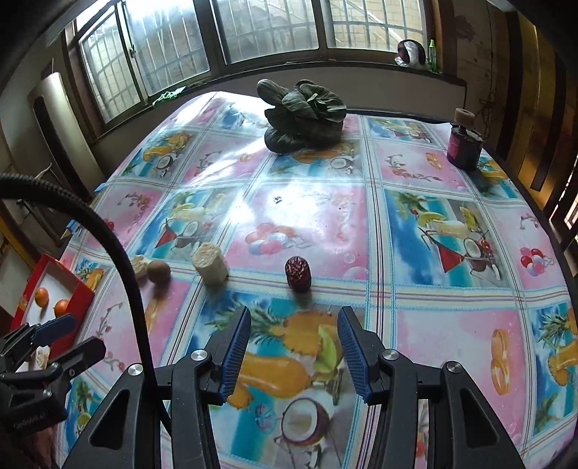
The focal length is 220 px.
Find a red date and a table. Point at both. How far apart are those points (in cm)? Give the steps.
Red date: at (297, 273), depth ≈ 16.0 cm
Table: at (361, 224), depth ≈ 20.3 cm
Difference across the image ≈ 7.6 cm
Depth difference = 20.3 - 16.0 = 4.3 cm
Total distance = sqrt(difference across the image^2 + depth difference^2) = sqrt(7.6^2 + 4.3^2) = 8.7 cm
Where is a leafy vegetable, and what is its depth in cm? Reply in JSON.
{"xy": [303, 115], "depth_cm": 29.1}
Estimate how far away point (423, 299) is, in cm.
14.8
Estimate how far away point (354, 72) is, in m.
0.780
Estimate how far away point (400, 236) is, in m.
0.188
